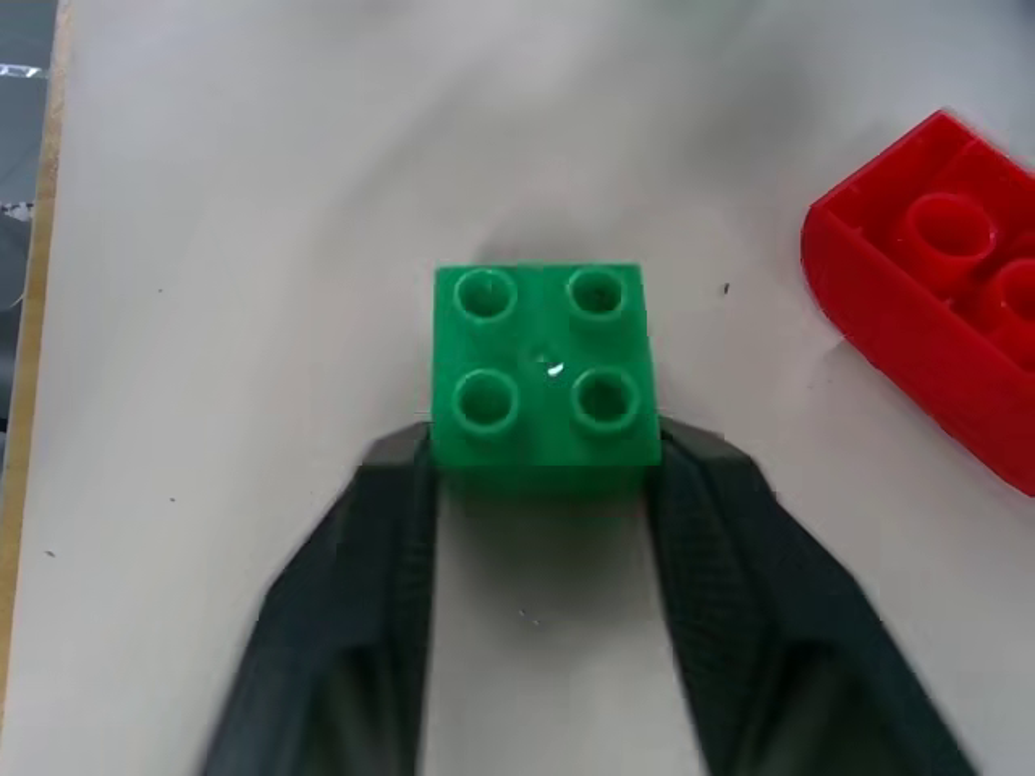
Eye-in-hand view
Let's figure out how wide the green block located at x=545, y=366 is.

1.2 inches

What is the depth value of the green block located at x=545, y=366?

3.4 inches

